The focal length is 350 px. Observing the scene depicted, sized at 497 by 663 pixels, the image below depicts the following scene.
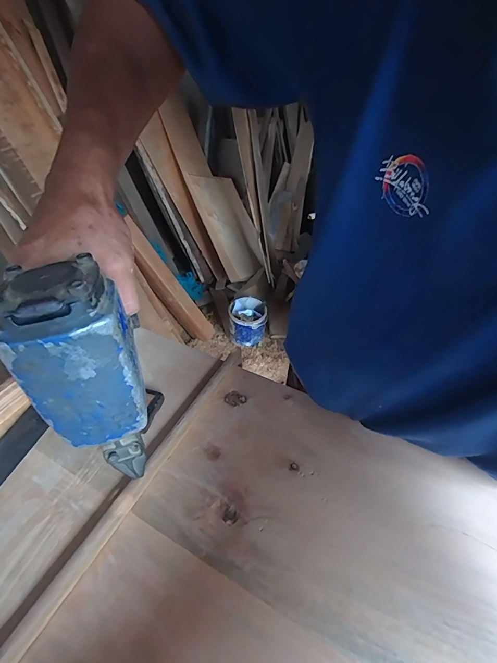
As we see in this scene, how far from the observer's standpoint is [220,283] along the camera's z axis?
2.16 meters

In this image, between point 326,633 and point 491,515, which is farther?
point 491,515

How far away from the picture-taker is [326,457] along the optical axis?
0.30 metres

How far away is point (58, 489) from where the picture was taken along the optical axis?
0.941 ft

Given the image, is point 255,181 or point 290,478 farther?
point 255,181

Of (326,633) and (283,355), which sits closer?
(326,633)

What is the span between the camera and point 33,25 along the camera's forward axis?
1535mm

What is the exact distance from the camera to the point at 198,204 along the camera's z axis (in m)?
2.04

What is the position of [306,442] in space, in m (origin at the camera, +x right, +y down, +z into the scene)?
(0.052, 0.099, 0.314)

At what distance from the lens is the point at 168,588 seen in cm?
23.2

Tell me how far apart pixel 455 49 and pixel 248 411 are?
0.29m

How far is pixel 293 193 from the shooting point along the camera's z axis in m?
2.44

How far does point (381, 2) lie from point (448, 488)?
356mm

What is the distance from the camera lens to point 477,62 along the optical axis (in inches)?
5.63

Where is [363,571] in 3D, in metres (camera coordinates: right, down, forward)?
(0.079, 0.164, 0.239)

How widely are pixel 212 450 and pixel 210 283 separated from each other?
1928mm

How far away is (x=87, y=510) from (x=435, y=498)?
0.899 feet

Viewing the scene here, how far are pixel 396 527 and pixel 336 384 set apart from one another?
11.3cm

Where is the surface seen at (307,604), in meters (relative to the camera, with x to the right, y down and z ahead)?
(0.038, 0.175, 0.224)

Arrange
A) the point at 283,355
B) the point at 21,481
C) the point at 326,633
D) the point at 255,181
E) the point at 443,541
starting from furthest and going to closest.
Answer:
the point at 255,181 → the point at 283,355 → the point at 21,481 → the point at 443,541 → the point at 326,633

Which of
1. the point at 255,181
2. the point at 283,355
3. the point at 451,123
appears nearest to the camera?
the point at 451,123

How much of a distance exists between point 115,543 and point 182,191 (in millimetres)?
2031

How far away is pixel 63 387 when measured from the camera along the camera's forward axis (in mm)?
179
